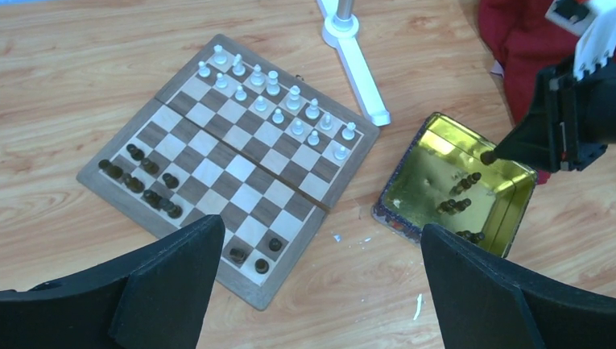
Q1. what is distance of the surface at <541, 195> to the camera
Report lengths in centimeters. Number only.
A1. 51.0

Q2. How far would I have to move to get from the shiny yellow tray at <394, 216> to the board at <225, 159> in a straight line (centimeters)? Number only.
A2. 23.0

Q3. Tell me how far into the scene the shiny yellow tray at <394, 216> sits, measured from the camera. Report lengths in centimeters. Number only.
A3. 43.1

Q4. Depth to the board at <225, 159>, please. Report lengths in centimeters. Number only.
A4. 46.3

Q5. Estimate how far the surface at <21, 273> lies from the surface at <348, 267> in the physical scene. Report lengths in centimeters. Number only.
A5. 39.3

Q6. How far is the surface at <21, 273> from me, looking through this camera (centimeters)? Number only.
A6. 41.9

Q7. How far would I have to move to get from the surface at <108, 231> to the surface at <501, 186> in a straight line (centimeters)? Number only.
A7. 54.1

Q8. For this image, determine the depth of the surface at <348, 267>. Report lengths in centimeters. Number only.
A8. 45.0

